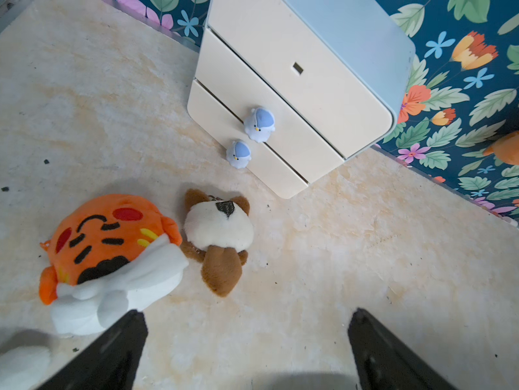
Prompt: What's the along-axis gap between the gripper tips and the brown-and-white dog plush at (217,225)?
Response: about 11.7 centimeters

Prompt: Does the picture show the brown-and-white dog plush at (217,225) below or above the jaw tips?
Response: above

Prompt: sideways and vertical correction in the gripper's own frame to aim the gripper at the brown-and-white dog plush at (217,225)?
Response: left by 3.4 centimeters; down by 3.2 centimeters

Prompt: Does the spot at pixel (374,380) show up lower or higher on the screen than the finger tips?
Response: lower

